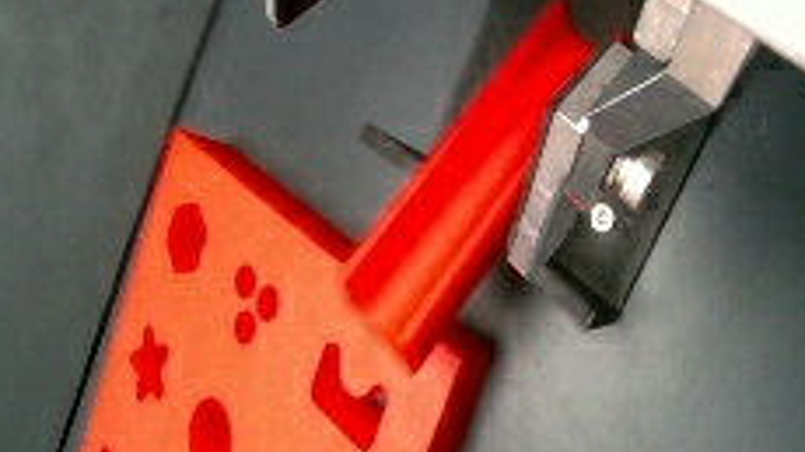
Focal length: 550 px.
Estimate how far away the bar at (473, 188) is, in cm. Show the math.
Physical span ≈ 14.8 cm
Edge pixels: (375, 322), (582, 40)
Span in pixels = √((582 - 375)² + (322 - 40)²) = 350 px
Distance from the camera = focal length × physical span / span in pixels = 550 × 14.8 / 350 = 23.3 cm
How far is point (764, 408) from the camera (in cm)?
23.2
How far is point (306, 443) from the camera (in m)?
0.294
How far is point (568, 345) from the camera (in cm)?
27.6
